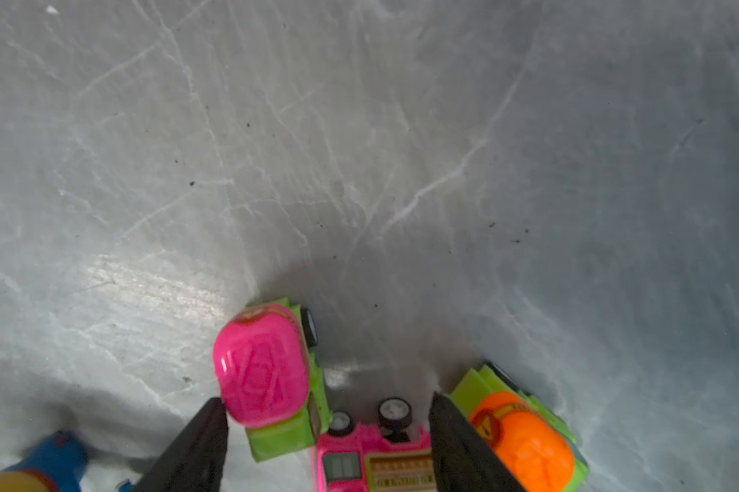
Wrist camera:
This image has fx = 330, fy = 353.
After rotating this photo by 180 degrees, is the orange-domed truck at (x=527, y=450) to the right or left of the pink truck at (x=373, y=480)? left
For an observer opposite the camera and looking at it, does the pink-domed truck at (x=267, y=378) appear to the right of the orange-domed truck at (x=527, y=450)? yes
A caption banner slides in from one edge of the photo. From which edge, top or bottom, must it come to cover the pink truck at (x=373, y=480) before the pink-domed truck at (x=267, y=378)? bottom
